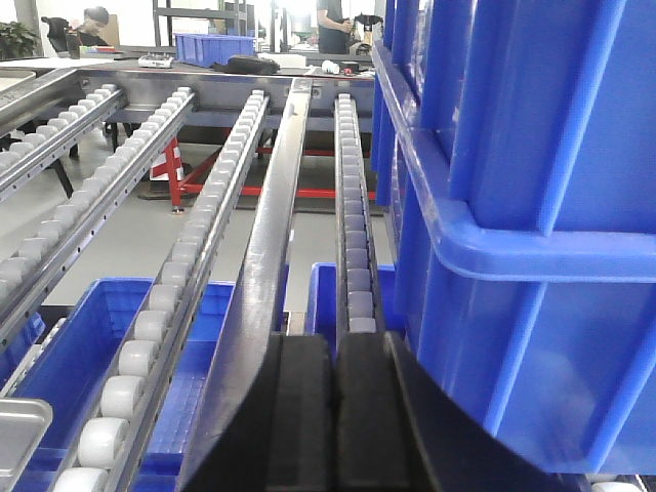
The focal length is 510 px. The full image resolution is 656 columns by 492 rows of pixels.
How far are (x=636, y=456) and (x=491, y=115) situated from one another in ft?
0.717

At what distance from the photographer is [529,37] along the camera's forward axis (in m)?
0.193

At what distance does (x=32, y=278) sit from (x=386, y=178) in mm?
410

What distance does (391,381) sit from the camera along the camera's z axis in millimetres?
93

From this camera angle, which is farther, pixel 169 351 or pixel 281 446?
pixel 169 351

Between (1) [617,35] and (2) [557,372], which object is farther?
(2) [557,372]

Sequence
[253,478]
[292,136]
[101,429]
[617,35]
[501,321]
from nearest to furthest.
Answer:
1. [253,478]
2. [617,35]
3. [501,321]
4. [101,429]
5. [292,136]

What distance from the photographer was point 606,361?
258 millimetres

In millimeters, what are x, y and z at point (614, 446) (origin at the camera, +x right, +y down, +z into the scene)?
(159, 121, 285)

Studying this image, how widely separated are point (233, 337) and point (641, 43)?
282 mm

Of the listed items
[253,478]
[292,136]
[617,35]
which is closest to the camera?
[253,478]

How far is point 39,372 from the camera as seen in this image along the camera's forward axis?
3.390ft

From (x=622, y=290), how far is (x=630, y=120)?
7.8 centimetres

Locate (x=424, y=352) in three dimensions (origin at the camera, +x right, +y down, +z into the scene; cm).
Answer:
(5.8, 7.4, 30.7)

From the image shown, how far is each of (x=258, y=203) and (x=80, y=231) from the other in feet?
0.671

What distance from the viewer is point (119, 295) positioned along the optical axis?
129.3cm

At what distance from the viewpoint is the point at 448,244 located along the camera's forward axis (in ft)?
0.696

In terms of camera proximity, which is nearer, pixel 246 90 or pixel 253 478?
pixel 253 478

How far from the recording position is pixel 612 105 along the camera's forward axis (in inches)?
7.94

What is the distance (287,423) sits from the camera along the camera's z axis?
3.23 inches

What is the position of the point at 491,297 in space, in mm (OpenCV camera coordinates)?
(77, 33, 241)

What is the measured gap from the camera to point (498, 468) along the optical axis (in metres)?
0.069

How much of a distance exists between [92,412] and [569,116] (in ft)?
1.116
